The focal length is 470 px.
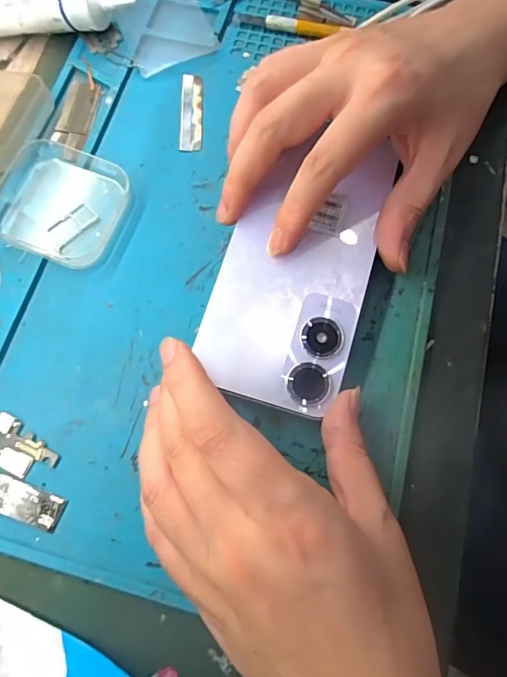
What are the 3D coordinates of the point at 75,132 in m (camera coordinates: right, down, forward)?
(-0.107, -0.124, 0.280)

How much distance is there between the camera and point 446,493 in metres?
0.220

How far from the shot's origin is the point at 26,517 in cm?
21.3

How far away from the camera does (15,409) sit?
22.8cm

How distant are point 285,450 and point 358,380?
5.1 cm

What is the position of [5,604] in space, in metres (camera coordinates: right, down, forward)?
(-0.108, 0.116, 0.203)

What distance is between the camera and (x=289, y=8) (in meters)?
0.308

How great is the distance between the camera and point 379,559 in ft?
0.555

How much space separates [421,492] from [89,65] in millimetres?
310

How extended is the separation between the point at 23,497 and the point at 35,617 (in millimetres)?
50

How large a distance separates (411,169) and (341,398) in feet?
0.385

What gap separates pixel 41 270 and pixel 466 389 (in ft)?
0.754

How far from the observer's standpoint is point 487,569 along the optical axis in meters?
0.422

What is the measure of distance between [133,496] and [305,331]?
112mm

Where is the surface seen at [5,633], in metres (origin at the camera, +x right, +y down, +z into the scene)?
(-0.105, 0.125, 0.198)

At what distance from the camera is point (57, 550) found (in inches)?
8.25

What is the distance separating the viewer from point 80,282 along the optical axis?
25.0cm

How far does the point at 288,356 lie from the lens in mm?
225

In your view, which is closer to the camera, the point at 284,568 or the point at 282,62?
the point at 284,568

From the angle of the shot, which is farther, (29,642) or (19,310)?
(19,310)

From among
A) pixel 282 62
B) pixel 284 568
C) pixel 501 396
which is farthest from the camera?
pixel 501 396

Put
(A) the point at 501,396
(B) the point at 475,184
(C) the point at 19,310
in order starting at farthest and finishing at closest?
(A) the point at 501,396
(B) the point at 475,184
(C) the point at 19,310

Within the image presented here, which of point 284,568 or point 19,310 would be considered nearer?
point 284,568
